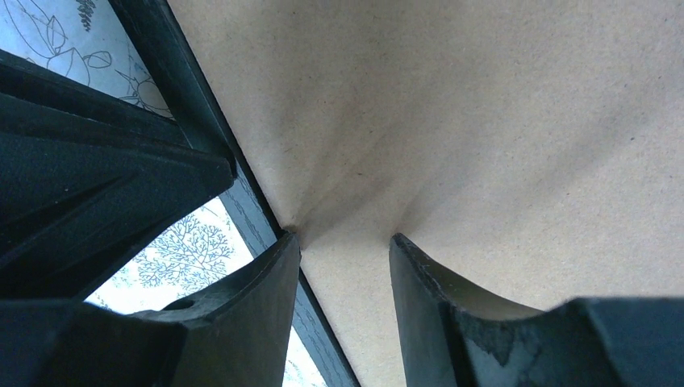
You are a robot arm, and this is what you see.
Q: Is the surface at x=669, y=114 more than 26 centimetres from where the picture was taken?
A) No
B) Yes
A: A)
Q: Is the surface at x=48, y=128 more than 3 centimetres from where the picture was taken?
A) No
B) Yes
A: B)
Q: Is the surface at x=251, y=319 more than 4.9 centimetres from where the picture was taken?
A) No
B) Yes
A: B)
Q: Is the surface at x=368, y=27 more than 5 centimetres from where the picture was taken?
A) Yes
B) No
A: A)
